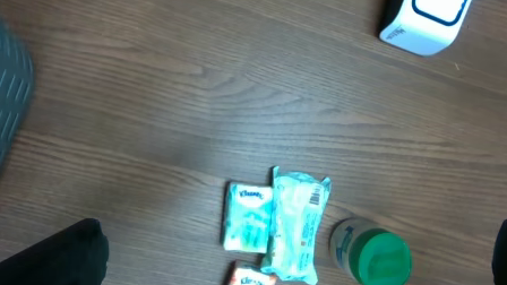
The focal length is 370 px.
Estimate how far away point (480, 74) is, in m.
0.557
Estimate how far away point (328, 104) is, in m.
0.487
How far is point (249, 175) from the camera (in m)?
0.451
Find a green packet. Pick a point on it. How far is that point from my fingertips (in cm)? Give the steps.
Where the fingertips would meet: pixel (280, 240), depth ~ 9.5 cm
Green packet: pixel (249, 201), depth ~ 41.9 cm
Forward = object depth - fingertip depth = 41.9 - 9.5 = 32.4 cm
Right of the fingertips ~ -3.9 cm
Down from the fingertips ~ 7.0 cm
Straight-line distance = sqrt(forward**2 + right**2 + down**2) = sqrt(32.4**2 + (-3.9)**2 + 7.0**2) = 33.4 cm
